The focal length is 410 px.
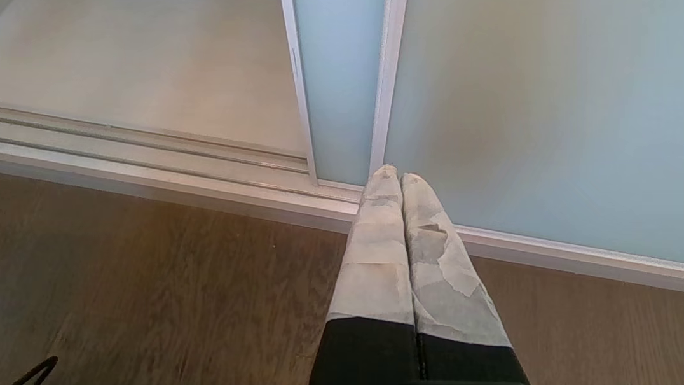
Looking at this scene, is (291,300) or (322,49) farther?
(291,300)

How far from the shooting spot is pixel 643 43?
12.57 inches

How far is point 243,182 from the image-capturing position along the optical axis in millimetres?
723

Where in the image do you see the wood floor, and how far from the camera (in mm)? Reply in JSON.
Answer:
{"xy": [142, 305], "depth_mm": 696}

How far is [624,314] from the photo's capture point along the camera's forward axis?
67.3 centimetres

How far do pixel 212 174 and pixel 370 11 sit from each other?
450 millimetres

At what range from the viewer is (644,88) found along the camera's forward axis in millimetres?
357

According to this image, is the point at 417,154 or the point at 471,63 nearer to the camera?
the point at 471,63

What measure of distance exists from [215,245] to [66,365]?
28.9 cm

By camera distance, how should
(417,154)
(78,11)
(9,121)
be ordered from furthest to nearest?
(78,11) > (9,121) > (417,154)

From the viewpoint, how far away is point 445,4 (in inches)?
12.66

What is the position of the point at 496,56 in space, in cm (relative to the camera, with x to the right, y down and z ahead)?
(13.6, -11.9, 35.8)

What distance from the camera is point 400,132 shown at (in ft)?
1.560

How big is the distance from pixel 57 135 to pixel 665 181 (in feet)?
3.127

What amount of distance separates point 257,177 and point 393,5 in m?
0.460

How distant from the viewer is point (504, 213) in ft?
1.958

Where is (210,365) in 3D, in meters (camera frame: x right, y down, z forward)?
(-0.209, 0.276, 0.652)

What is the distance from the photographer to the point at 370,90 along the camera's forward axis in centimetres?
47.9
